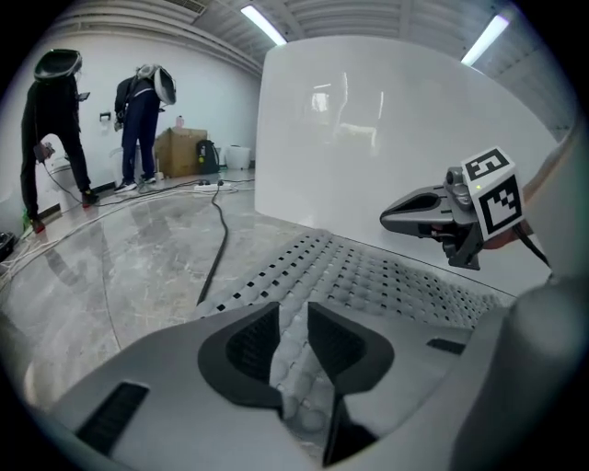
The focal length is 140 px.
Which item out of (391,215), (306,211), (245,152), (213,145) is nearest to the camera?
(391,215)

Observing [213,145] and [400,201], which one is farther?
[213,145]

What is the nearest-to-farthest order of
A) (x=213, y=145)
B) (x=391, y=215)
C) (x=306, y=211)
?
(x=391, y=215), (x=306, y=211), (x=213, y=145)

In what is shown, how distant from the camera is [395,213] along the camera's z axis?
177 mm

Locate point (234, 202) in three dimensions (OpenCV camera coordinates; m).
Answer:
(-0.254, -0.135, 0.555)

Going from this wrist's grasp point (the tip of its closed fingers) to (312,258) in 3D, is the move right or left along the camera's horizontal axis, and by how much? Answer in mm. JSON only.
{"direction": "right", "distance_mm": 29}

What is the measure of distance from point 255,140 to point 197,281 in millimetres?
4074

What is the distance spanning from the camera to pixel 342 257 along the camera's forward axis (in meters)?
0.294

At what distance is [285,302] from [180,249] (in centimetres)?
25.0

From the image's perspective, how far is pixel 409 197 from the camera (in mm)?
175

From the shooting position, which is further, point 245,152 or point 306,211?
point 245,152

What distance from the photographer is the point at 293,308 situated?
0.178 meters

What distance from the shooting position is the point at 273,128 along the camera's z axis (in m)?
0.340

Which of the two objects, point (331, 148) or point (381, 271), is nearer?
point (381, 271)

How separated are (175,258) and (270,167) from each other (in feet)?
1.134

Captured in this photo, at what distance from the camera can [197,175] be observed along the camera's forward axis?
61.16 inches

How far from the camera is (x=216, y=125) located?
2.144 m

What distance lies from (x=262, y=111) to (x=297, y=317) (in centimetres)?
51.6

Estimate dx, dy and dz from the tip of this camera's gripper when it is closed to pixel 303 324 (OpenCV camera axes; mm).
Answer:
(4, 62, 50)

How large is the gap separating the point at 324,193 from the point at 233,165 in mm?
3001

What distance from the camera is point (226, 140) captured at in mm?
2494

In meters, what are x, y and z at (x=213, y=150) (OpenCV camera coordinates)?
(-1.135, -1.197, 1.632)

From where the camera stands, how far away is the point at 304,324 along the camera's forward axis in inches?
6.28

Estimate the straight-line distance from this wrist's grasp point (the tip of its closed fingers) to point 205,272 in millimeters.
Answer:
189

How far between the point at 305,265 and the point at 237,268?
122 mm

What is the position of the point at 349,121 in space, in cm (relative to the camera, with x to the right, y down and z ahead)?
(13.1, -26.8, 26.3)

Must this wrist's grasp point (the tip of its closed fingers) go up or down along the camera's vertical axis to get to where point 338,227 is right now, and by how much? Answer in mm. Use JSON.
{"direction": "up", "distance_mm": 73}
